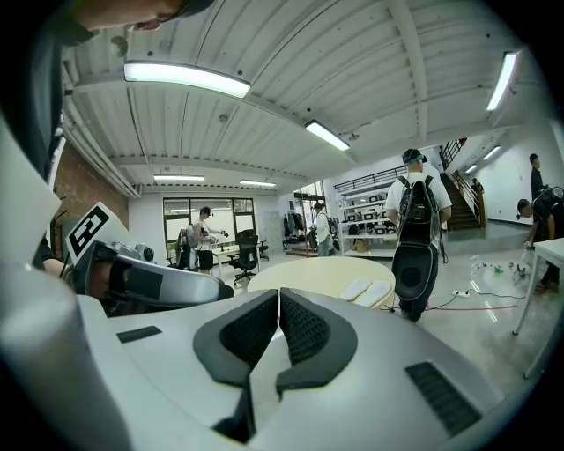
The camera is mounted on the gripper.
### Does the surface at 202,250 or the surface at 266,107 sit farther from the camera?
surface at 202,250

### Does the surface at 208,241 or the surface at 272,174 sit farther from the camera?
surface at 272,174

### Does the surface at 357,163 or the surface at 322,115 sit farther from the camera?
surface at 357,163

